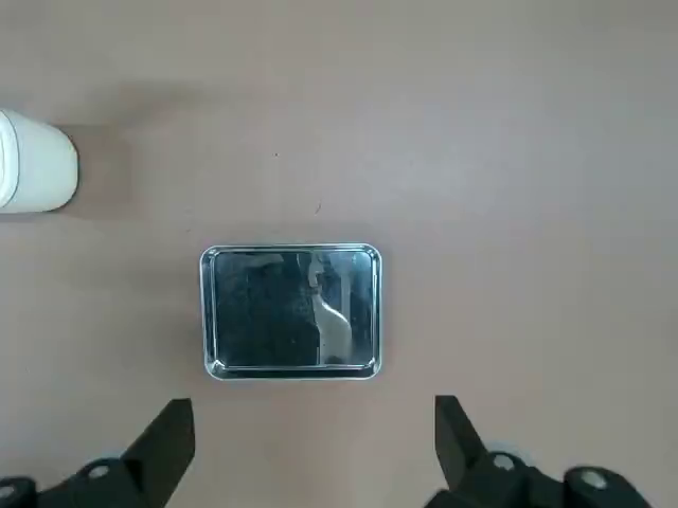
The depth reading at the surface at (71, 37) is 58.2 cm.
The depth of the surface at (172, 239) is 61.1 cm.
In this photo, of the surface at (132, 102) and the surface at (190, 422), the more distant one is the surface at (132, 102).
